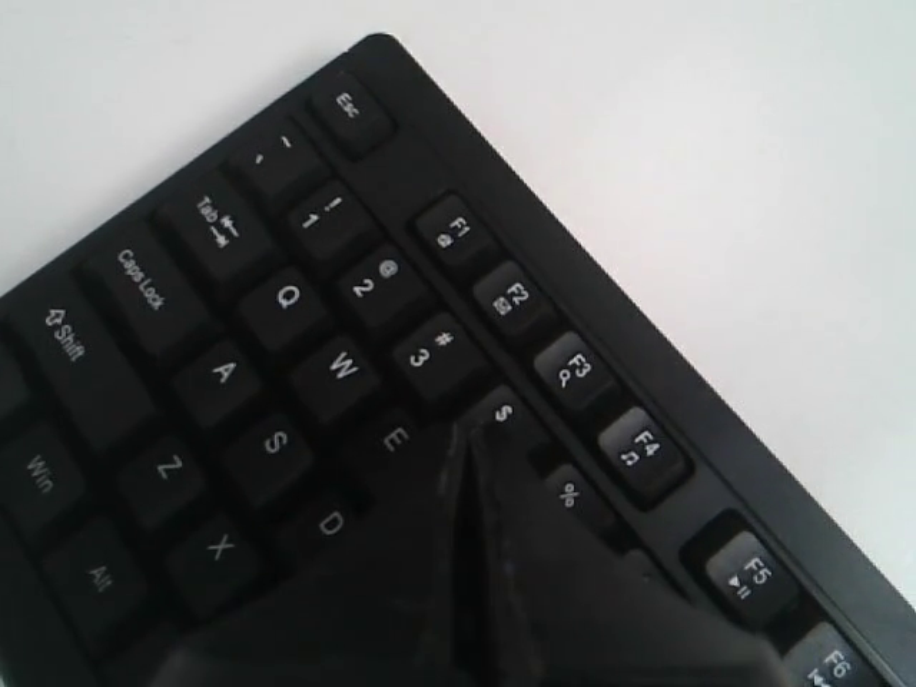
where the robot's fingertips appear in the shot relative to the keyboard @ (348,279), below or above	below
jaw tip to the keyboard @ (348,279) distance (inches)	2.1
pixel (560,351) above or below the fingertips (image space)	above
